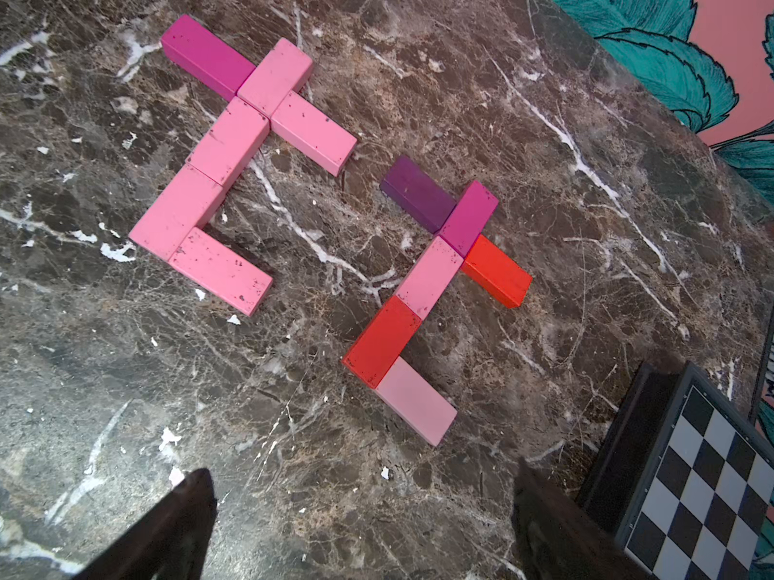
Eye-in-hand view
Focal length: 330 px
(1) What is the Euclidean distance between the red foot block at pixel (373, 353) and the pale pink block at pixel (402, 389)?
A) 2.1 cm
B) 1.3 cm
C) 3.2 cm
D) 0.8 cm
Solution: C)
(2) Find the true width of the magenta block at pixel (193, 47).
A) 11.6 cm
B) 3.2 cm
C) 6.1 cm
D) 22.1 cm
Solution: B)
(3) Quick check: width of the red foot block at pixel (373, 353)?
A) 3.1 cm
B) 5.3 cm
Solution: A)
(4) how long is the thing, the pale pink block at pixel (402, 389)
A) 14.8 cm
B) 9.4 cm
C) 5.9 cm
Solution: C)
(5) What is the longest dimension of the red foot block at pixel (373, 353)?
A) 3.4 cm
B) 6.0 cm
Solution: B)
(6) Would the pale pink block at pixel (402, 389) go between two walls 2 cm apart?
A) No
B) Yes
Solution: A)
